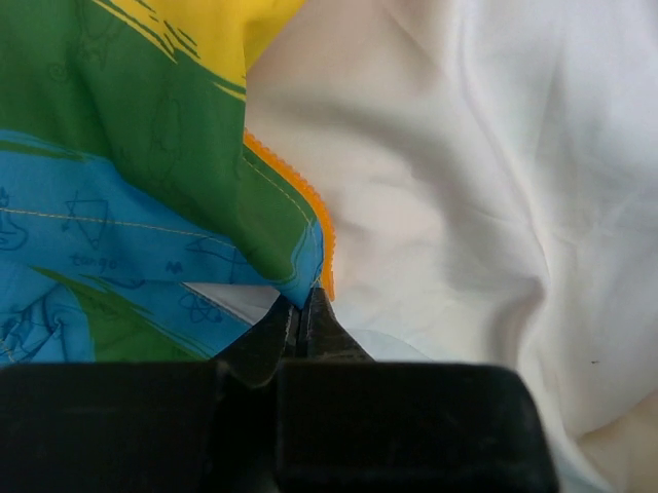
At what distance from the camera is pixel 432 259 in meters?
0.18

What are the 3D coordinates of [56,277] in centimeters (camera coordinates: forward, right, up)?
(15.1, -10.0, -1.0)

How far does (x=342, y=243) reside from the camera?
0.16 metres

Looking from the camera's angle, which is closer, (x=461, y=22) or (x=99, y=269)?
(x=461, y=22)

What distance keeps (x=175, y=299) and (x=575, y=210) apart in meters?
0.17

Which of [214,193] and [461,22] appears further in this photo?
[461,22]

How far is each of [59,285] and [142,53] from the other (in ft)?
0.35

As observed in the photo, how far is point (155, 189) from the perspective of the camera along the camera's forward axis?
11.1 cm

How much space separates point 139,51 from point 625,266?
210 millimetres

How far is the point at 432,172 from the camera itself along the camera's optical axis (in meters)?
0.15

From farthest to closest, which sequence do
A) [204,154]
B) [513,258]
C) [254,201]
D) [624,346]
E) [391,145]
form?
[624,346], [513,258], [391,145], [254,201], [204,154]

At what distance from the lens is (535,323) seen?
0.648ft

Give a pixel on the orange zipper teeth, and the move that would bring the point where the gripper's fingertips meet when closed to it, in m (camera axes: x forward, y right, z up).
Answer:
[318,202], offset (-0.004, 0.004, 0.034)

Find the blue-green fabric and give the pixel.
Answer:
[154,205]

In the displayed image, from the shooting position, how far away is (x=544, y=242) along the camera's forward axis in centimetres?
17.4

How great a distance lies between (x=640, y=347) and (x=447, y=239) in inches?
5.02

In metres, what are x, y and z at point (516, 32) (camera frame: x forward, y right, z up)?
(0.130, 0.064, 0.071)

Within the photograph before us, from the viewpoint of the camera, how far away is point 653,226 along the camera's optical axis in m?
0.17

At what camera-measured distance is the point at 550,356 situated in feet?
0.70
